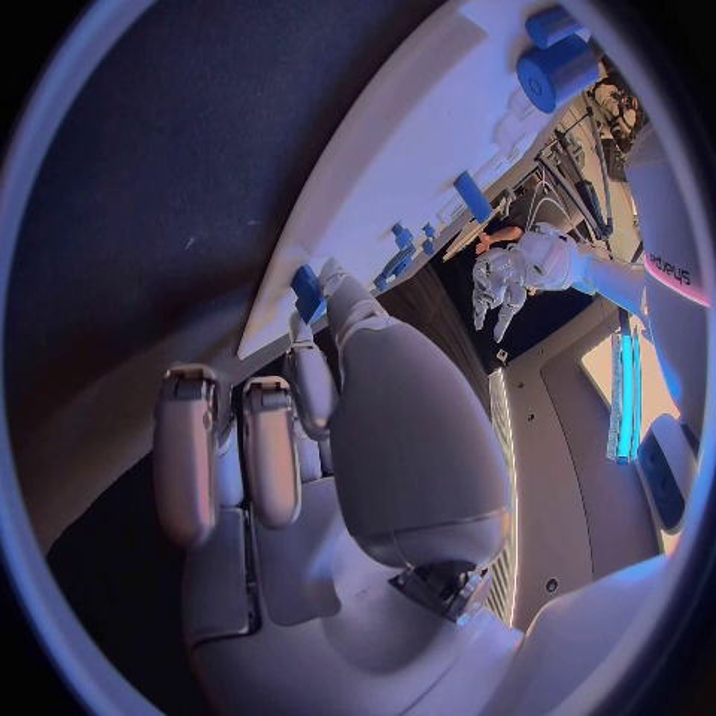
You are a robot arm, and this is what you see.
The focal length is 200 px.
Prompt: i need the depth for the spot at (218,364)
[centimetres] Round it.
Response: Roughly 16cm.

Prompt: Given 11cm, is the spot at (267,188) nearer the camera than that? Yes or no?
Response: Yes.

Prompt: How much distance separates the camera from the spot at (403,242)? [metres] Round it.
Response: Roughly 0.13m.

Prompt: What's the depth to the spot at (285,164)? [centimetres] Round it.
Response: Roughly 6cm.

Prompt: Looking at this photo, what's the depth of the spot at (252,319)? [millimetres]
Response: Roughly 138mm.

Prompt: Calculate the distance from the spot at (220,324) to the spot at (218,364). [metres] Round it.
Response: Roughly 0.06m.

